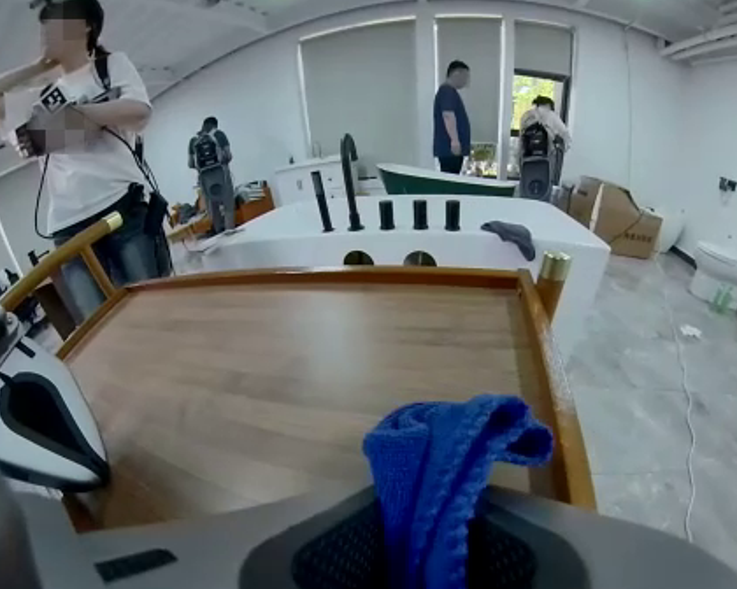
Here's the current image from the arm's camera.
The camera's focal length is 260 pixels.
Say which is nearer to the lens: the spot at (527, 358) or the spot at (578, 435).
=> The spot at (578, 435).
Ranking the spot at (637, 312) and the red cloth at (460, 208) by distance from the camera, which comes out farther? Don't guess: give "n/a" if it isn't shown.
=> n/a
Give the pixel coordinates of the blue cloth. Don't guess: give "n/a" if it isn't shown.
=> (436, 447)
